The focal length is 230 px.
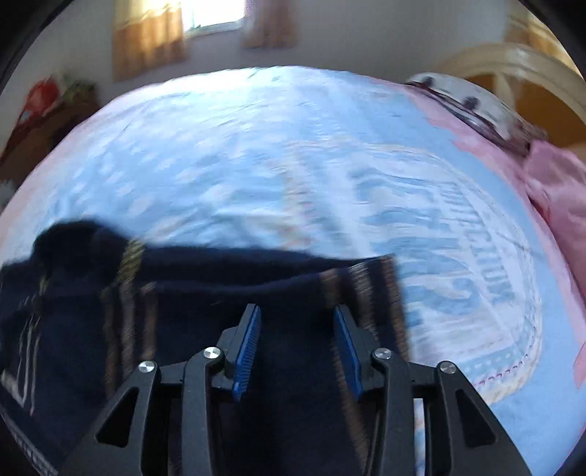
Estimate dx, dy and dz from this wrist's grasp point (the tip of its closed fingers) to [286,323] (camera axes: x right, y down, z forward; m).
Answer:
(-0.005, -0.001, -0.022)

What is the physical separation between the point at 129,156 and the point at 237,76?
0.58 metres

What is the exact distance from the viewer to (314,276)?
117 millimetres

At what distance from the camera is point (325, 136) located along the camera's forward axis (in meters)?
0.26

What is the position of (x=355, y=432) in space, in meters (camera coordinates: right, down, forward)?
(0.028, 0.083, 0.075)

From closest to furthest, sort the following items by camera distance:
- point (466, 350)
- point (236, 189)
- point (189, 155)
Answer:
1. point (466, 350)
2. point (236, 189)
3. point (189, 155)

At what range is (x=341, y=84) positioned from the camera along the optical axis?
486mm

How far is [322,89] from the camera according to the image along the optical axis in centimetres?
42.3

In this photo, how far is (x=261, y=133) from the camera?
0.26 meters

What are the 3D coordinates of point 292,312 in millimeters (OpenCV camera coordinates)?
(-1, 31, 109)

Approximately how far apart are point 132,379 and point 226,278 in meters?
0.08

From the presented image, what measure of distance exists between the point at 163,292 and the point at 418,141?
0.38 metres

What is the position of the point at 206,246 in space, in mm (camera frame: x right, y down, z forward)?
(-63, -4, 152)

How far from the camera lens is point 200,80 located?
567mm

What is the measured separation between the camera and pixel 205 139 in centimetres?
25.3

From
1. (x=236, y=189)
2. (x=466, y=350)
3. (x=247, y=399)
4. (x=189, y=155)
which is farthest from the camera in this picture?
(x=189, y=155)

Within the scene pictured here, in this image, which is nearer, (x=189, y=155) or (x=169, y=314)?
(x=169, y=314)

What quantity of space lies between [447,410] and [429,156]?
316mm

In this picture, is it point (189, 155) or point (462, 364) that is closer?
point (462, 364)

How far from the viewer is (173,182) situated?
7.78 inches

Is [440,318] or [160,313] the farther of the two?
[440,318]

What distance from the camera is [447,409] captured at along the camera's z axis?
0.04m

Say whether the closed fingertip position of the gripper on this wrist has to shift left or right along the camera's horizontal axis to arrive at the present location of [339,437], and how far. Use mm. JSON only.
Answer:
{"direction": "right", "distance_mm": 19}

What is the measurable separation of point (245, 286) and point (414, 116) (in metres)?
0.49

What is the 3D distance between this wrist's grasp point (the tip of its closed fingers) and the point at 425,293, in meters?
0.09

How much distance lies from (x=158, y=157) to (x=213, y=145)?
3.03 inches

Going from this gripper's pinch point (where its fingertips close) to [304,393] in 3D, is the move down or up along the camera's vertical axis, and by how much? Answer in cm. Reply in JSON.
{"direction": "down", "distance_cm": 2.9}
